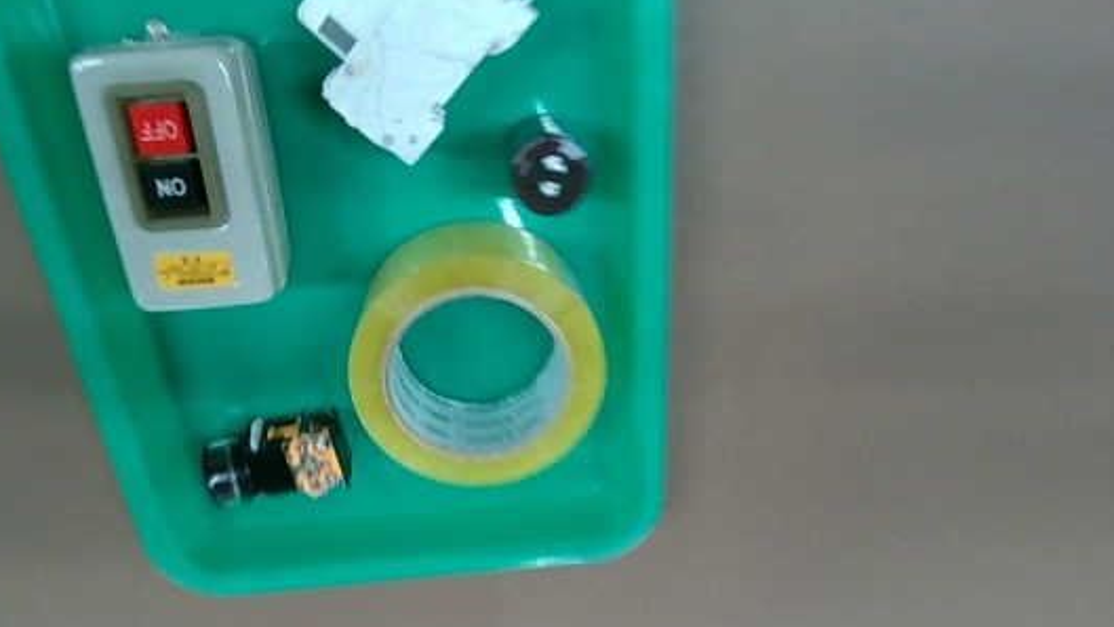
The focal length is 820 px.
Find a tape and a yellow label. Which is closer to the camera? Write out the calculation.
Tape: at (455, 442), depth ≈ 38.1 cm
Yellow label: at (207, 270), depth ≈ 32.2 cm
Comparison: 32.2 < 38.1
Answer: yellow label
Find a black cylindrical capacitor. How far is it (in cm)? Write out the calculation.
Pixel: (550, 169)
Endpoints: (512, 164), (588, 164)
Span in the image = 588 − 512 = 76 px
Real span ≈ 2.9 cm
Depth = focal length × real span / span in the image = 820 × 2.9 / 76 = 31.3 cm
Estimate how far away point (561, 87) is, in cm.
34.0
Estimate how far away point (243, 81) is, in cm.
30.0
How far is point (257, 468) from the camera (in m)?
0.394
